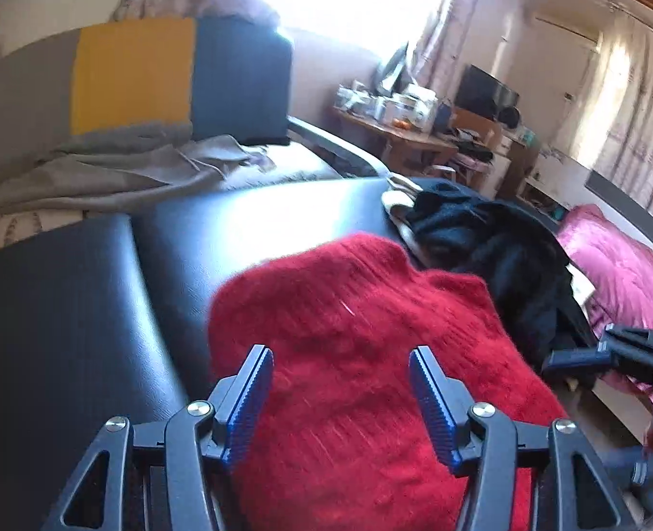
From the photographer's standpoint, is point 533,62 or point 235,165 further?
point 533,62

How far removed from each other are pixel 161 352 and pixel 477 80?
8.656 ft

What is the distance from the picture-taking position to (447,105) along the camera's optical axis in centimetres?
172.3

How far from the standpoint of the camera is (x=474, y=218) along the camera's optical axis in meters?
0.352

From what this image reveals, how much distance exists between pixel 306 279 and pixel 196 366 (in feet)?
0.382

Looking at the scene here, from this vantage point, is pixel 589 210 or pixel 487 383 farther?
pixel 589 210

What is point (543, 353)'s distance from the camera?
249 millimetres

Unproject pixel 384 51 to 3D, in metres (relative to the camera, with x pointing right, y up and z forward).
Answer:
(0.304, 1.191, 1.319)

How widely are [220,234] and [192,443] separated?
0.319m

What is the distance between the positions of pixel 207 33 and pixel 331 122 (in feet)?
2.750

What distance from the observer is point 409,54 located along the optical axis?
1.288 m

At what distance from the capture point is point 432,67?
135.7 cm

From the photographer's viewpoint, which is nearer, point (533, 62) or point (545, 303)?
point (545, 303)

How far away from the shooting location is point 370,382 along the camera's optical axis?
16.8cm

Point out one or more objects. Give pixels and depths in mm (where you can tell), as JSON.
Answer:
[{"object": "beige garment", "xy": [398, 205], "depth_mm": 470}, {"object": "fuzzy red sweater", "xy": [357, 321], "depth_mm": 186}, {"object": "grey blanket", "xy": [120, 171], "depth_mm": 540}, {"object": "pink quilt", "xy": [622, 268]}, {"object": "black padded table", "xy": [81, 311]}, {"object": "cluttered desk", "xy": [410, 127]}]

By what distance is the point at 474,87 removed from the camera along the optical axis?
1.876 meters

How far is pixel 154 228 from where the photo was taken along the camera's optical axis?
1.102ft

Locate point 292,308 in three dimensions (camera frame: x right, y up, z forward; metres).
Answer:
(-0.021, -0.027, 0.183)
